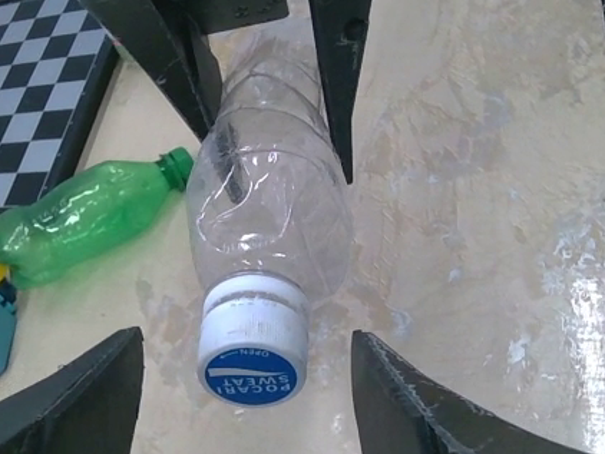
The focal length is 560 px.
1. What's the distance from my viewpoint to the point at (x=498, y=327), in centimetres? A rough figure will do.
That's 34 cm.
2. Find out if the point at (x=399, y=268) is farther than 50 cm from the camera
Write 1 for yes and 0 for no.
0
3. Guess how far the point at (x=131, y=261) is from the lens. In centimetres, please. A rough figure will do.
43 cm from the camera.
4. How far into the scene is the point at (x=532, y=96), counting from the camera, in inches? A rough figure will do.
The depth is 16 in.
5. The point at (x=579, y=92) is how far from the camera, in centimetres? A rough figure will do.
It's 41 cm away.
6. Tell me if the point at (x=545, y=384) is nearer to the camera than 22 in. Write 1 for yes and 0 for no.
1
